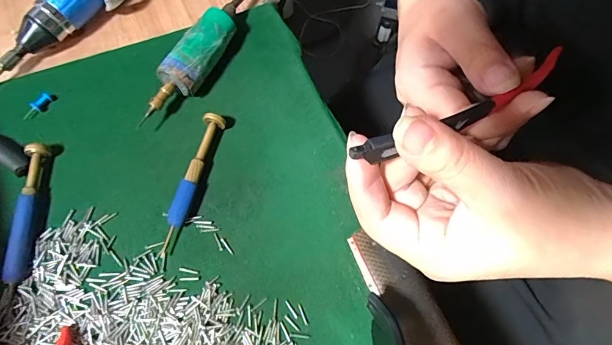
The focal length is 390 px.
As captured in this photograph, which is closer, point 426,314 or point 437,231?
point 437,231

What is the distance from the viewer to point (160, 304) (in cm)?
23.0

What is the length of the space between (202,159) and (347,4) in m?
1.219

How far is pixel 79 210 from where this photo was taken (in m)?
0.252

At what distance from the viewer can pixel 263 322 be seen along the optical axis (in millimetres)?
230

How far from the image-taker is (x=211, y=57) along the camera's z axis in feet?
0.911

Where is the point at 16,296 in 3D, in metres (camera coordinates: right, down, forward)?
(-0.170, 0.073, 0.230)

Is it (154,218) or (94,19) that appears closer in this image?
(154,218)

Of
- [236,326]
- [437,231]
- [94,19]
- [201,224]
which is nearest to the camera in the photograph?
[437,231]

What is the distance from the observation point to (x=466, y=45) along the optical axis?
0.190 m

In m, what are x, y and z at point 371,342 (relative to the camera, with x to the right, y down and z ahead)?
(0.038, 0.099, 0.228)

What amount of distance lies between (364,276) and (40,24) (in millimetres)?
286

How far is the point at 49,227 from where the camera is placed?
246 mm

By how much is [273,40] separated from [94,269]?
20.4 centimetres

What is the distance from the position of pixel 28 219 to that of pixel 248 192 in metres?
0.135

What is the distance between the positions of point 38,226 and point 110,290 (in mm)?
64

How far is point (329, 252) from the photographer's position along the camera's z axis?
0.249 m

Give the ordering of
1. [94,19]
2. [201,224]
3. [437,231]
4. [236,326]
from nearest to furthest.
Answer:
[437,231], [236,326], [201,224], [94,19]

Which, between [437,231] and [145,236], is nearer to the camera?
[437,231]

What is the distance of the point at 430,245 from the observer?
0.547ft

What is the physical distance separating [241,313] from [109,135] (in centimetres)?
15.4

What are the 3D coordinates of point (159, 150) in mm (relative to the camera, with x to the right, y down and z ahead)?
(-102, -15, 271)

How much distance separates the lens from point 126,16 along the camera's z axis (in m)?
0.314
